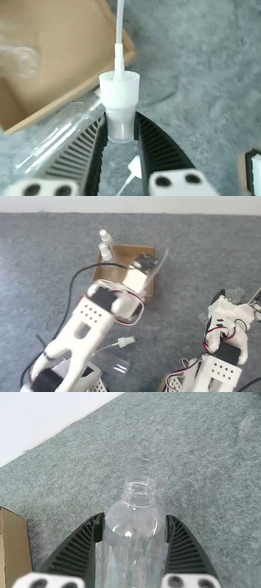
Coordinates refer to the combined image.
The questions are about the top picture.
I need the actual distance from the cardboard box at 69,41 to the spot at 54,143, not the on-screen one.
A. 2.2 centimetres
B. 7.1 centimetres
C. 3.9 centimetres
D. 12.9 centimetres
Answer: D
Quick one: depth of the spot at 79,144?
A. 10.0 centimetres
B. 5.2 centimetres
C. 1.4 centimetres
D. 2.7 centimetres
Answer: A
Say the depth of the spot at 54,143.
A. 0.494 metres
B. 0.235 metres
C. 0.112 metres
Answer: B
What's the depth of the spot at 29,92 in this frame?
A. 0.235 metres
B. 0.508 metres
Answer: A
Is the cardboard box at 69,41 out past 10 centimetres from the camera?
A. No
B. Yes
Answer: B
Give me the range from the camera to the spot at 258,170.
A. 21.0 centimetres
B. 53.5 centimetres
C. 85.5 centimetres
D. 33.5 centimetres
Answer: A
